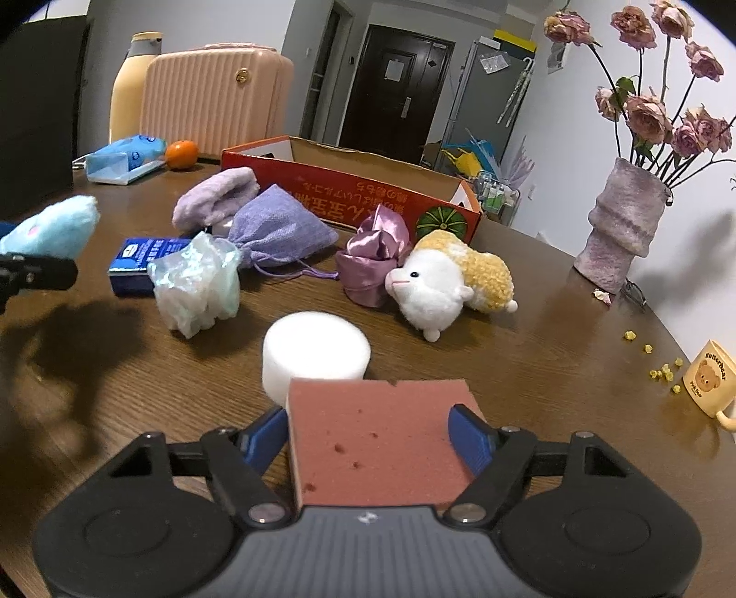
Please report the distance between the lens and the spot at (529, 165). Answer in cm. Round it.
181 cm
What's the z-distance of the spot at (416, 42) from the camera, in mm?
3325 mm
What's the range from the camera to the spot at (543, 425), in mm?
223 mm
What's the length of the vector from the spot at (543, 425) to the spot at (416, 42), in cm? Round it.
505 cm
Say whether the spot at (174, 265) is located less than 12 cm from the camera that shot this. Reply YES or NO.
NO
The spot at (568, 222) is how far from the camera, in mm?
1151 mm
